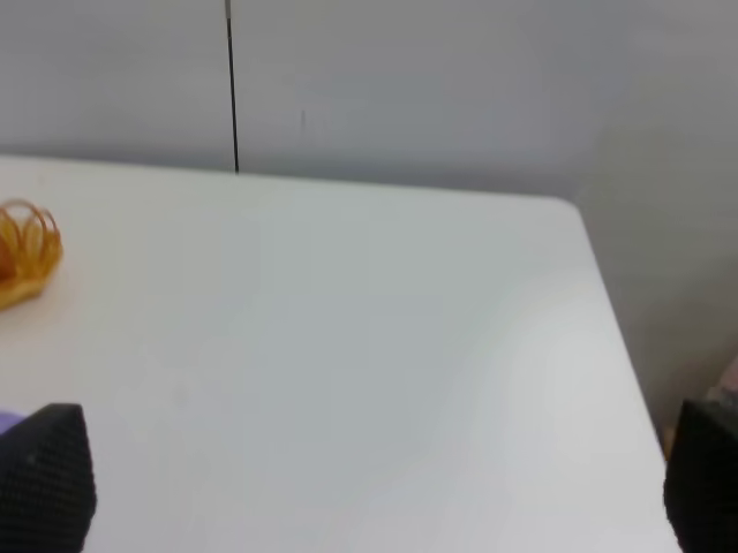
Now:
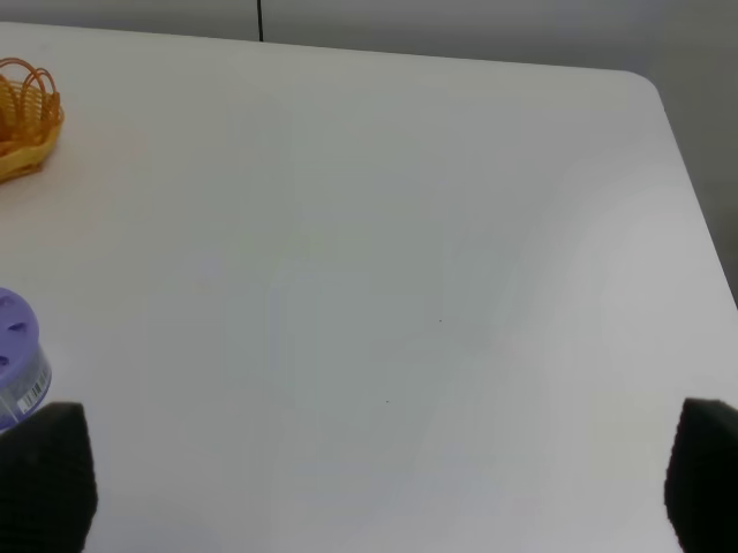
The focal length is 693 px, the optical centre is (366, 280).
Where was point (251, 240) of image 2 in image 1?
[228, 358]
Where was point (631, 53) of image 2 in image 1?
[557, 178]
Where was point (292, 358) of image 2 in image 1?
[264, 469]
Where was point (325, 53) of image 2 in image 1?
[292, 182]
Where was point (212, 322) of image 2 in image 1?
[194, 436]
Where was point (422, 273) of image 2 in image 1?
[378, 386]
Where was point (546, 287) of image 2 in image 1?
[483, 396]
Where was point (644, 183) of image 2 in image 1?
[567, 299]
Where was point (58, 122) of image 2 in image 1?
[58, 258]
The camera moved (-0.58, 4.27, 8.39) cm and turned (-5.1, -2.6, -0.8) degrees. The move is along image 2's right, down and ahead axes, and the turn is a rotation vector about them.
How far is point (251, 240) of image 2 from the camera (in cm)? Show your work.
In image 1: (228, 358)
Lens distortion: small
Corrected for the turn = (228, 358) rotated by (5.1, 2.6, 0.8) degrees = (261, 294)
Shift in y = 294 - 240 = 54 px
Pixels from centre = 294 - 280 = 14 px
Depth = (focal length · move down - pixels from centre · move ahead) / shift = (693 · 4.27 - 14 · 8.39) / 54 = (2959.11 - 117.46) / 54 = 2841.65 / 54 = 52.6 cm
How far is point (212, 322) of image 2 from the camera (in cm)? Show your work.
In image 1: (194, 436)
Lens distortion: small
Corrected for the turn = (194, 436) rotated by (5.1, 2.6, 0.8) degrees = (228, 369)
Shift in y = 369 - 322 = 47 px
Pixels from centre = 369 - 280 = 89 px
Depth = (focal length · move down - pixels from centre · move ahead) / shift = (693 · 4.27 - 89 · 8.39) / 47 = (2959.11 - 746.71) / 47 = 2212.4 / 47 = 47.1 cm
